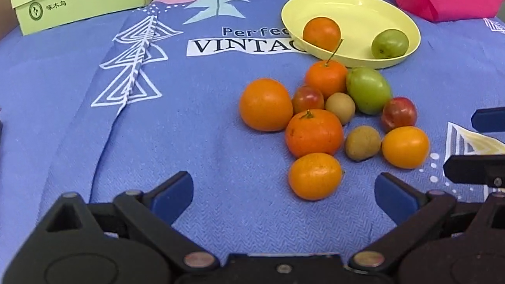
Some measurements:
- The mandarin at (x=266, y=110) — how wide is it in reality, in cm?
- 4.1 centimeters
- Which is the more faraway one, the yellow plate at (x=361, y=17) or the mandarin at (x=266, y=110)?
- the yellow plate
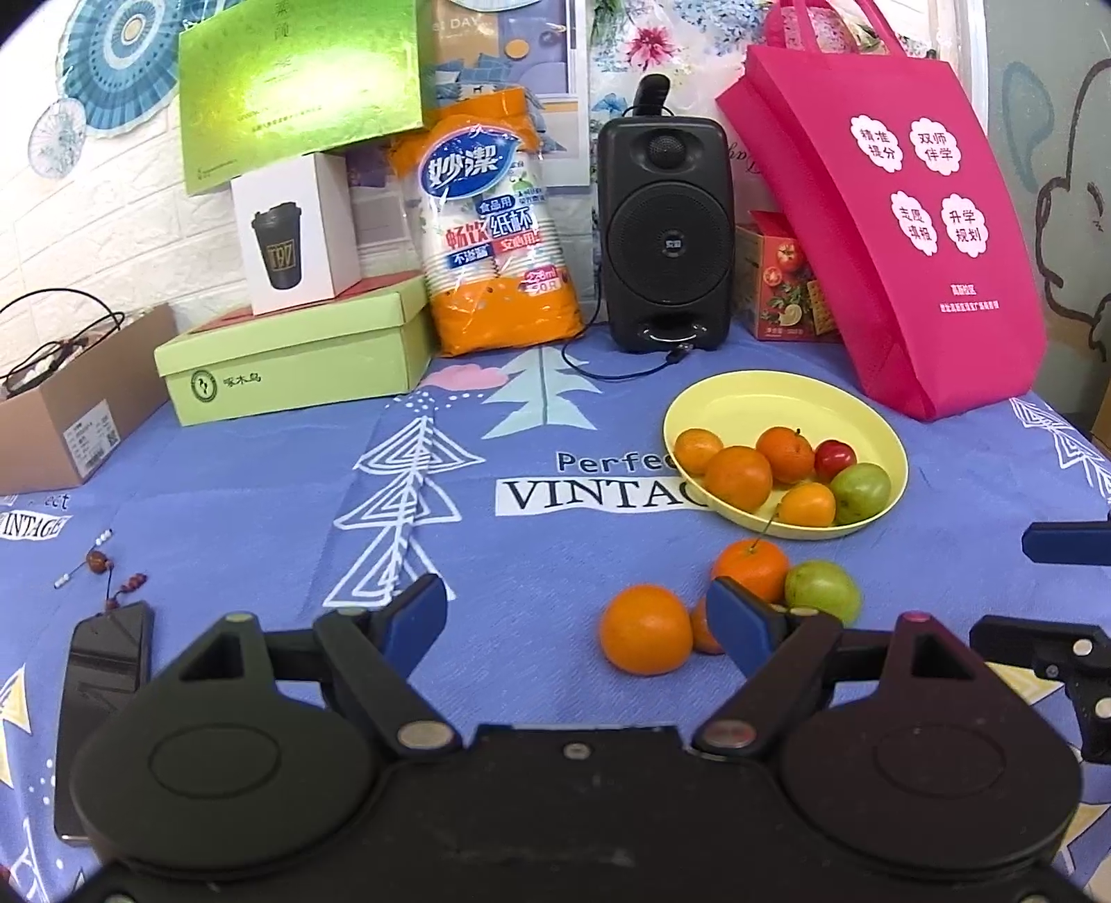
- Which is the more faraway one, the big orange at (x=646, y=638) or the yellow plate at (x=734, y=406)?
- the yellow plate
